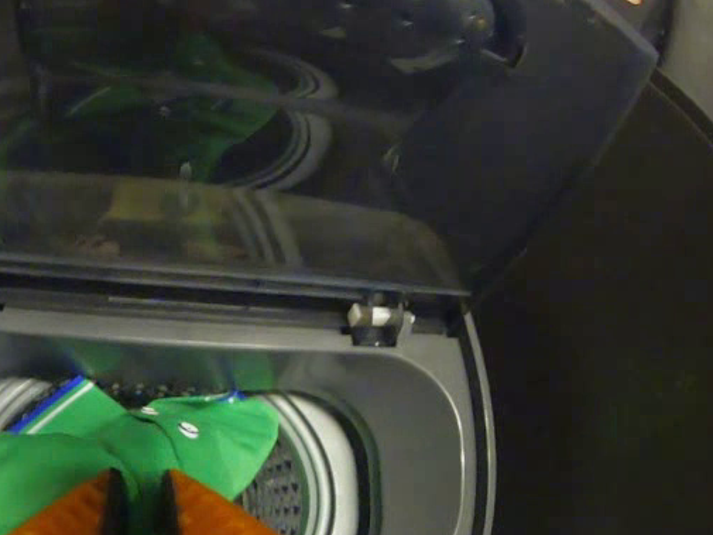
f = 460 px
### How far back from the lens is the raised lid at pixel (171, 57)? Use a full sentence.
The z-distance from the camera to the raised lid at pixel (171, 57) is 4.6 inches.

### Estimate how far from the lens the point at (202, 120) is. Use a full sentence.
The point at (202, 120) appears at a camera distance of 5.6 inches.

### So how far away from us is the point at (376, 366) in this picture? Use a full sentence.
Measured from the camera, the point at (376, 366) is 11.1 inches away.

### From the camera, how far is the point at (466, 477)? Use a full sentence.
The picture puts the point at (466, 477) at a depth of 9.9 inches.

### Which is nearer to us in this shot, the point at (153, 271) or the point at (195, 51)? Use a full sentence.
The nearer to the camera, of the point at (153, 271) and the point at (195, 51), is the point at (195, 51).

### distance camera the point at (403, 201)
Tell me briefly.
The point at (403, 201) is at a depth of 8.1 inches.

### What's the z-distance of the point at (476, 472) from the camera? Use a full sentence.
The range from the camera to the point at (476, 472) is 9.9 inches.

